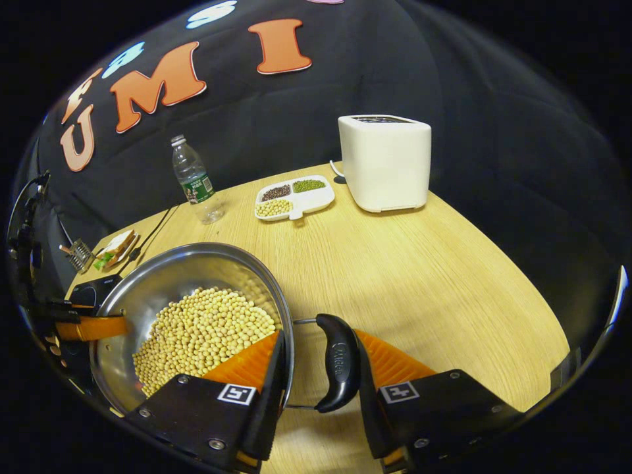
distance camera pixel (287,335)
Pixel (287,335) appears at a camera distance of 4.7 inches.
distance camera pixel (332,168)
Pixel (332,168) appears at a camera distance of 21.1 inches.
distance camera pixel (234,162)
Pixel (234,162) appears at a camera distance of 22.6 inches.
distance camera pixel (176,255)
Pixel (176,255) appears at a camera distance of 8.5 inches.
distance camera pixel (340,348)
Pixel (340,348) appears at a camera distance of 4.1 inches.
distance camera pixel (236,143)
Pixel (236,143) appears at a camera distance of 21.1 inches.
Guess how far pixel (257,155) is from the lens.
The distance between the lens and pixel (257,155) is 22.7 inches.
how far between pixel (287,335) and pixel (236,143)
A string stretched from pixel (287,335) to pixel (236,143) would measure 23.9 inches.
